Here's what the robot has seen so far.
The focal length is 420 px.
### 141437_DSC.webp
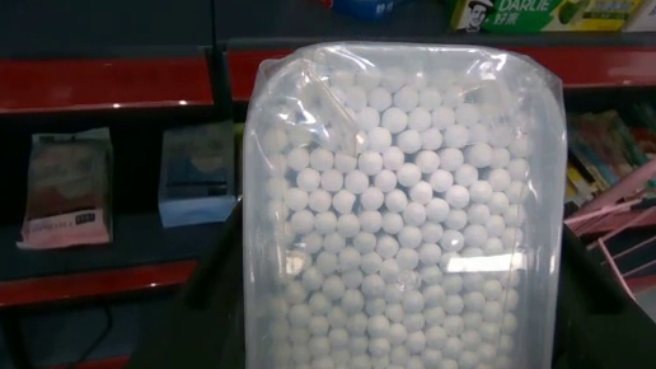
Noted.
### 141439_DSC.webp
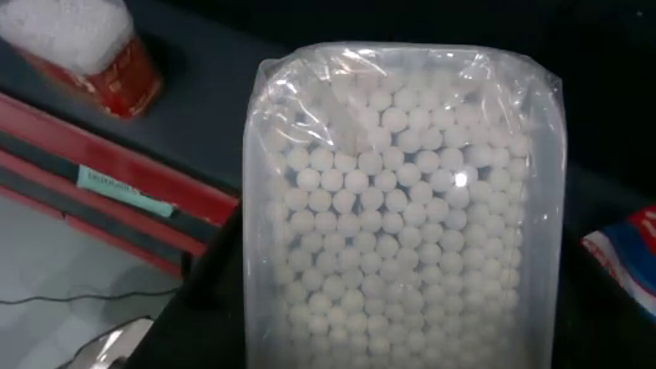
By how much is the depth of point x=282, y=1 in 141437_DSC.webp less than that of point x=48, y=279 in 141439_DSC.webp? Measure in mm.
834 millimetres

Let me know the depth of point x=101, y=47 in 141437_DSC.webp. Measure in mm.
~337 millimetres

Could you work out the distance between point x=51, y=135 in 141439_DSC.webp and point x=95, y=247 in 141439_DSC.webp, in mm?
~1001 millimetres

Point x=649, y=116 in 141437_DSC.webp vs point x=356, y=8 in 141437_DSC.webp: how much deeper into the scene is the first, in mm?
~552 millimetres

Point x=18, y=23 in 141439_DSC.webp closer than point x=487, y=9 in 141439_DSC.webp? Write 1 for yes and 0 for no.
1

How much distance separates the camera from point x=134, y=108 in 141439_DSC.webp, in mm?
~347 millimetres

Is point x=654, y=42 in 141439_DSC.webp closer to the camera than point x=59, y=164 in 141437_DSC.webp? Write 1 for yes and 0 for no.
1

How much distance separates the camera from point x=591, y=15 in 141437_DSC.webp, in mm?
~404 millimetres

